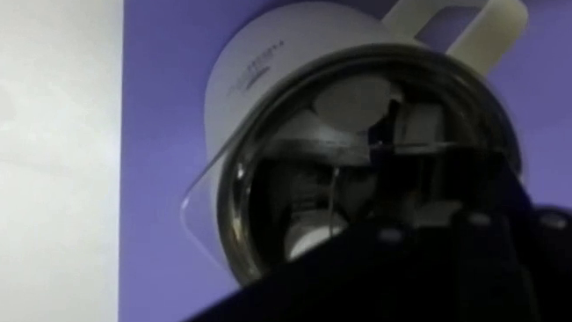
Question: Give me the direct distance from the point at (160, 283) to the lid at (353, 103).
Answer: 0.146m.

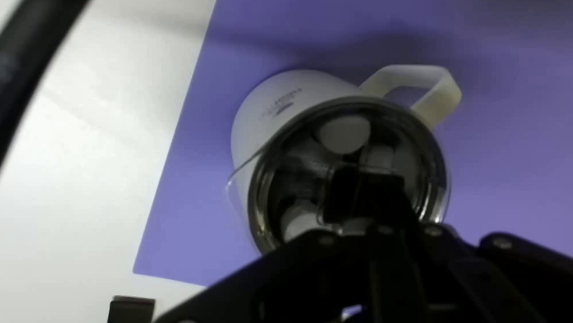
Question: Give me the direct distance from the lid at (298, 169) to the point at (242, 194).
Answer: 0.025m.

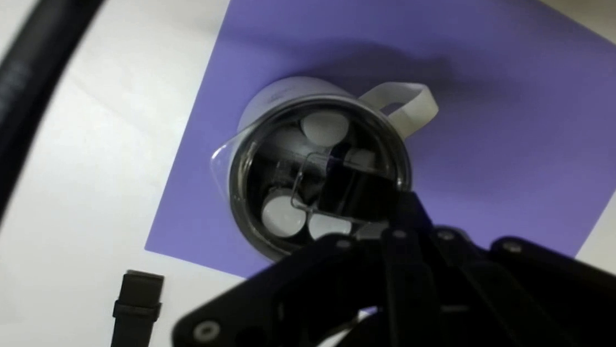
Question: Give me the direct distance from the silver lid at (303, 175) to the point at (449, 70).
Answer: 0.149m.

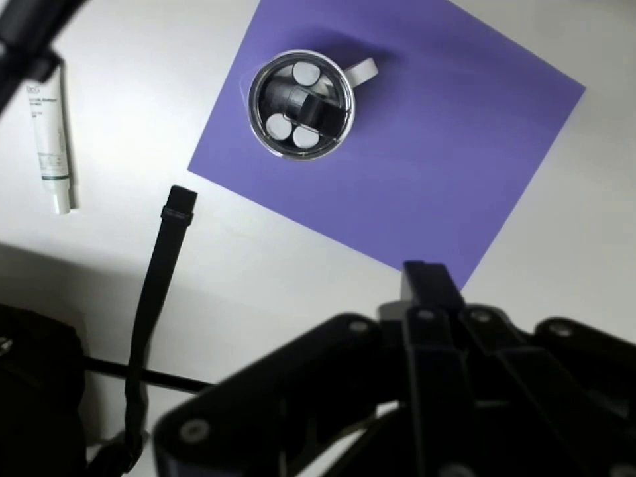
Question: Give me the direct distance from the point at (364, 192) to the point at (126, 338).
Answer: 0.311m.

